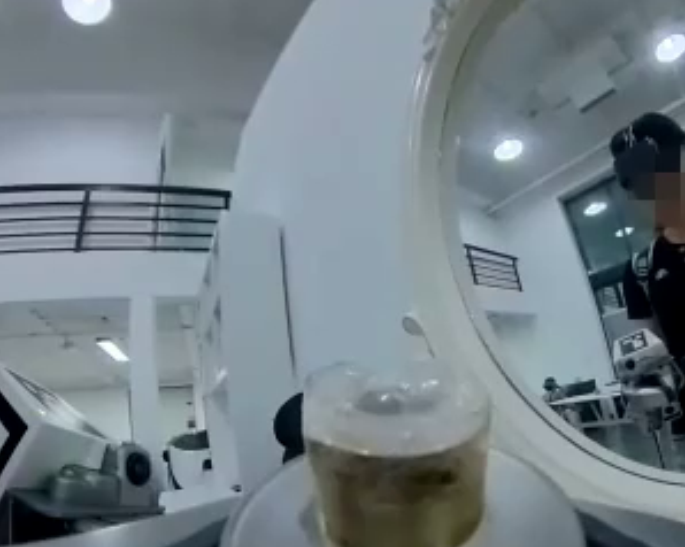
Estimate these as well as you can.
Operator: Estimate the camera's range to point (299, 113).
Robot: 4.6 ft
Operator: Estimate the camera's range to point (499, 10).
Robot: 1.2 ft
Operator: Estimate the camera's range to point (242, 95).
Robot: 14.0 ft
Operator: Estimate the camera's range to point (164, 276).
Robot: 10.8 ft
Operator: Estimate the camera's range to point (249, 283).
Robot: 4.4 ft
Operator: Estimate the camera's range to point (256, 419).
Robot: 3.7 ft
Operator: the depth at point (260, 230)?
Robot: 4.7 ft
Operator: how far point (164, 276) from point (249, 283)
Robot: 7.8 ft
